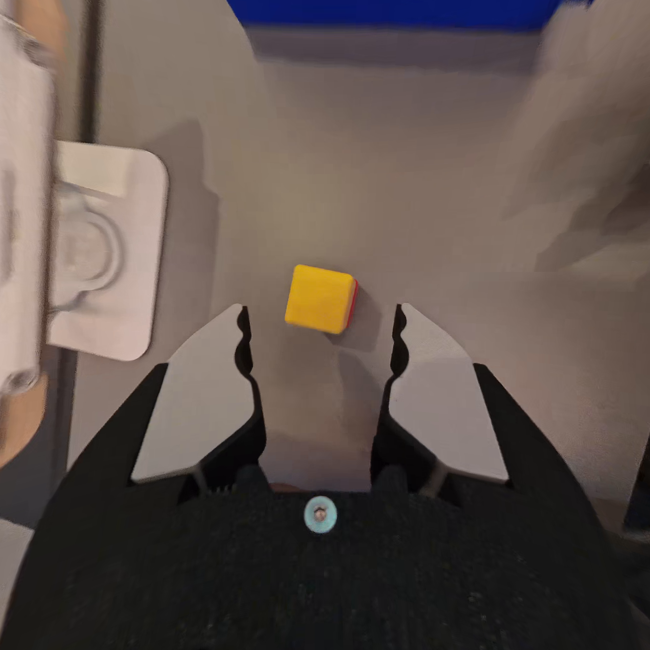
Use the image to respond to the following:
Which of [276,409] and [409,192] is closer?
[409,192]

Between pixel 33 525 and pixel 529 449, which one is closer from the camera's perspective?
pixel 529 449

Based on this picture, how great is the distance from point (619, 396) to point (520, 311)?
0.11 m

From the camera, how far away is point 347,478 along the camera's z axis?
0.28m

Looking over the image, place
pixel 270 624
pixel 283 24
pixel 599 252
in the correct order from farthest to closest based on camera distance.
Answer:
pixel 283 24 > pixel 599 252 > pixel 270 624

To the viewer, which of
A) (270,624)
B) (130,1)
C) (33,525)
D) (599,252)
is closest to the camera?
(270,624)

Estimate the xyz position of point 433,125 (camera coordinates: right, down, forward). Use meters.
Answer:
(0.096, -0.177, 0.242)

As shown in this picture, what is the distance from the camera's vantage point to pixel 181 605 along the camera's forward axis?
0.04 metres

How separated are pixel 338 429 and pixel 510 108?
32.7cm

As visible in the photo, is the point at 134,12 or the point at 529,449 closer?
the point at 529,449

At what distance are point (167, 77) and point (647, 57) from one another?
0.42 meters

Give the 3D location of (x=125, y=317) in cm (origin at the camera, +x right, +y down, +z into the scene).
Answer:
(-22.2, -0.9, 30.3)

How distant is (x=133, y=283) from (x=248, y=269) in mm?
132

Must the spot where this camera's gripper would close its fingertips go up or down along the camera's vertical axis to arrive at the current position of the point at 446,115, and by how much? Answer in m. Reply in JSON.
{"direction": "up", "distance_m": 0.174}

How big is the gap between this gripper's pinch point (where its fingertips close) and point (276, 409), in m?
0.18

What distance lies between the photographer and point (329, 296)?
18.5 centimetres

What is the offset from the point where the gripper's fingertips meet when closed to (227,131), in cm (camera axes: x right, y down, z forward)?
(-9.6, -18.3, 12.8)

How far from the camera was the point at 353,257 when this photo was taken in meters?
0.26

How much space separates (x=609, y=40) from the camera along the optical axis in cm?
21.6

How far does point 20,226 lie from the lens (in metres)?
0.16

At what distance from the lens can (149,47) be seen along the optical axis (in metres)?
0.28

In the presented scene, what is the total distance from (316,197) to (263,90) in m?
0.12

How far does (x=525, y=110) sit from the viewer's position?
229 mm

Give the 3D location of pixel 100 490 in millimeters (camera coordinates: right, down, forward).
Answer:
(-46, 34, 56)

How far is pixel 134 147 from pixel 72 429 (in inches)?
13.16

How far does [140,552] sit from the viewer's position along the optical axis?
45 mm

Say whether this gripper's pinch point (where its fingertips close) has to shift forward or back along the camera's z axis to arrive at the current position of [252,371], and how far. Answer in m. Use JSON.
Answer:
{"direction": "forward", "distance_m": 0.145}
